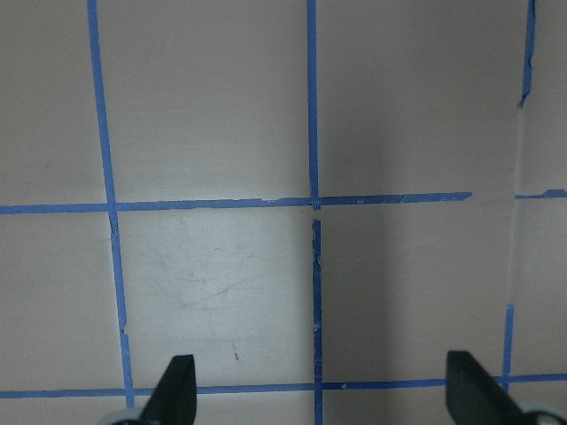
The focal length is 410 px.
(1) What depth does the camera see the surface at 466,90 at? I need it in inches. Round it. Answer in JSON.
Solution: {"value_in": 18}
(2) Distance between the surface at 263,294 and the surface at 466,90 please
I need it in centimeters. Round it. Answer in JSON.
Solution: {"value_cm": 33}
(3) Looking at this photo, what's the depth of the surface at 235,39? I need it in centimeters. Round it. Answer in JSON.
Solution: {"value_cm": 45}
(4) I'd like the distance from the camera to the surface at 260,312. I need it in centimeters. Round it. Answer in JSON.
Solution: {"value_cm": 51}
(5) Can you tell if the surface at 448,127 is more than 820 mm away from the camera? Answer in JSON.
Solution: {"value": false}
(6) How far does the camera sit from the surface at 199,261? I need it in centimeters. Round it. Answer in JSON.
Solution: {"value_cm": 50}
